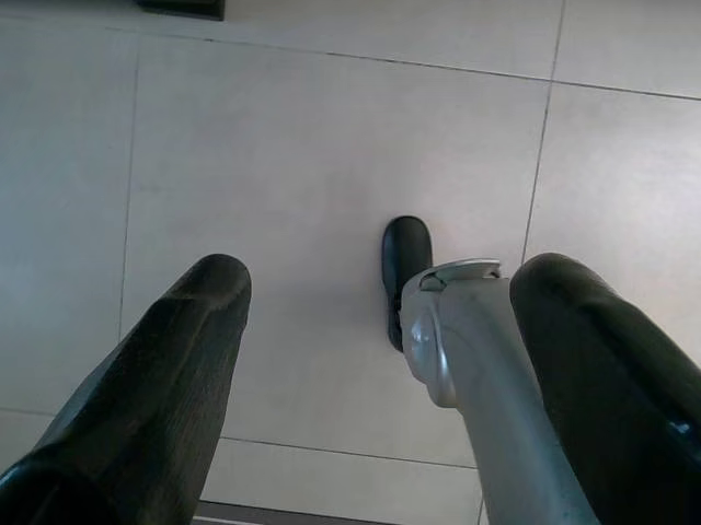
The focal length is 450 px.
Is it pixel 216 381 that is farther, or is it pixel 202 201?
pixel 202 201

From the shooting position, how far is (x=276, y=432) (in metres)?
0.659

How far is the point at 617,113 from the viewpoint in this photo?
0.596m

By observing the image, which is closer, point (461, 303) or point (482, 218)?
point (461, 303)

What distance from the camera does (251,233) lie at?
615 mm

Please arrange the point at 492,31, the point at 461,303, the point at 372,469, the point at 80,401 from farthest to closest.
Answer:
1. the point at 372,469
2. the point at 492,31
3. the point at 461,303
4. the point at 80,401

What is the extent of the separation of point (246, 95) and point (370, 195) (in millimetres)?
211

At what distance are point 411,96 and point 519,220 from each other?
0.224 meters

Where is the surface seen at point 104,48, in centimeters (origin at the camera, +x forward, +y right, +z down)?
(58.6, -33.0, -28.2)

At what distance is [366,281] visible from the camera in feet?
2.048

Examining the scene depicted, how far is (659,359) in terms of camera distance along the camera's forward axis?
2.51 inches

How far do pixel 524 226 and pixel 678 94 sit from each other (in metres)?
0.266

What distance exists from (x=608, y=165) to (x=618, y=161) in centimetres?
1.4

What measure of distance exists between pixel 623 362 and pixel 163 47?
26.25 inches

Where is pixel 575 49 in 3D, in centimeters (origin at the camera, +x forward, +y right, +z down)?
(58.5, 29.2, -28.0)

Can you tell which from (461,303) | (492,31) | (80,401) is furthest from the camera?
(492,31)

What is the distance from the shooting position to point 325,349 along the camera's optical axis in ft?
2.092

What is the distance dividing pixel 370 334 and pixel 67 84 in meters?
0.531

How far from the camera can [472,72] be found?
23.06 inches

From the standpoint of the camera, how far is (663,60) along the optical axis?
58.7 cm

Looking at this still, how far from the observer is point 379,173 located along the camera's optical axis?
602 mm

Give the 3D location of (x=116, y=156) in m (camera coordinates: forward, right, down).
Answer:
(0.606, -0.324, -0.143)
